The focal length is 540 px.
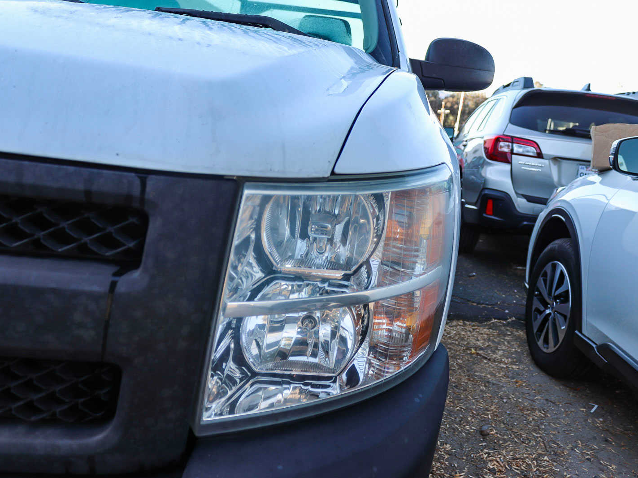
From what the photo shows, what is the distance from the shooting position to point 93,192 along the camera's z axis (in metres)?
0.81

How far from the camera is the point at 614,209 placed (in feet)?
8.84

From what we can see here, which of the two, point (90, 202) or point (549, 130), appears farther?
point (549, 130)

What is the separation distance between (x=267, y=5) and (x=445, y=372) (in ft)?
5.07

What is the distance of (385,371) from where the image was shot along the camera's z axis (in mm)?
1047

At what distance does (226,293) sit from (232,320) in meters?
0.05

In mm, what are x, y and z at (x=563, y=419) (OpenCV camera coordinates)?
(1245, 923, 2752)

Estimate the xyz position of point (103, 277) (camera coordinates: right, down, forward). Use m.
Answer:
(-0.32, 0.06, 0.81)

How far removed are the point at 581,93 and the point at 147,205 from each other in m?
5.36

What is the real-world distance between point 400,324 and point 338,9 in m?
1.58

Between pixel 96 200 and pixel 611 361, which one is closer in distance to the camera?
pixel 96 200

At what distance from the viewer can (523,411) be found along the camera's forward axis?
2801 millimetres

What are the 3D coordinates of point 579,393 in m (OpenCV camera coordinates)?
(1.47, 0.87, 3.04)

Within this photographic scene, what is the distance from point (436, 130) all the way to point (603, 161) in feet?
8.34

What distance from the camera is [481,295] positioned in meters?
4.76

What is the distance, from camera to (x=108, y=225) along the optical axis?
2.77 feet

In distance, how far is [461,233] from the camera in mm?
6338

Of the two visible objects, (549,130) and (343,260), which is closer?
(343,260)

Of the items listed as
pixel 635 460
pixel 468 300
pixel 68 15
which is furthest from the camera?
pixel 468 300

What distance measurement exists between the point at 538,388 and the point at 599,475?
0.77m

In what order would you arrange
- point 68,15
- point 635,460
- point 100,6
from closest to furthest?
point 68,15
point 100,6
point 635,460

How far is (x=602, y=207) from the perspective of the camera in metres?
2.84

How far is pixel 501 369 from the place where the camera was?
3.27 meters
